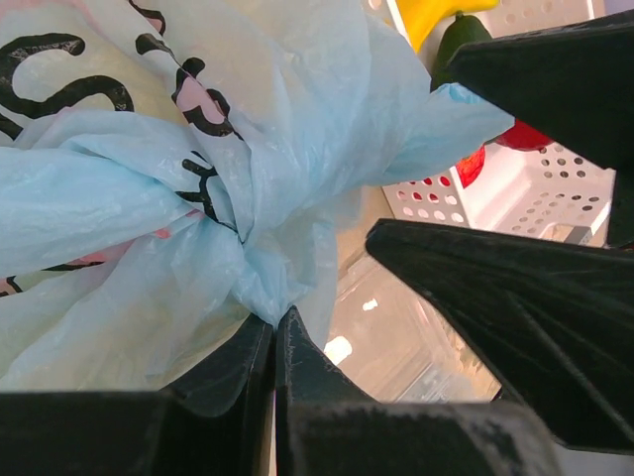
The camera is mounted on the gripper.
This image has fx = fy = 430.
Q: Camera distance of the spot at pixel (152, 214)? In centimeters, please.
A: 10.4 cm
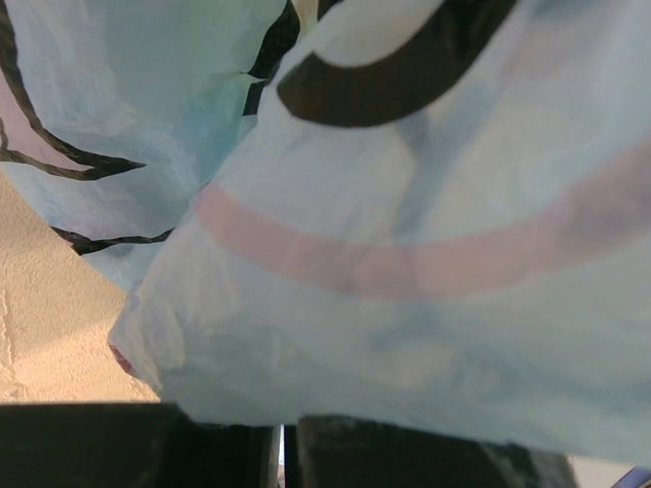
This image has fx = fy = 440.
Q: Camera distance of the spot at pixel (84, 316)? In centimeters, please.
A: 16.4 cm
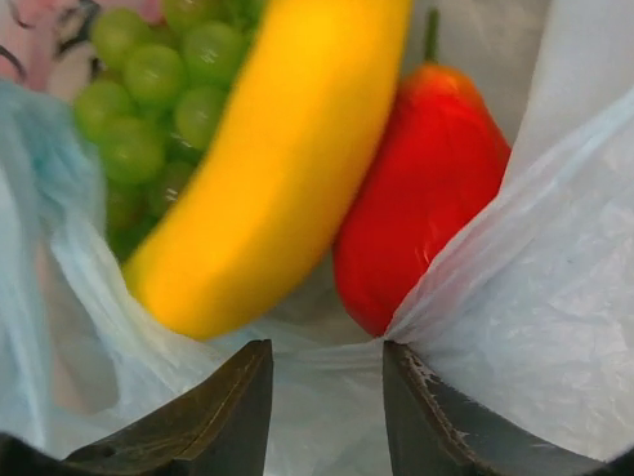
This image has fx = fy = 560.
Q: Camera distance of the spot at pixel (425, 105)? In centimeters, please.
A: 13.3 cm
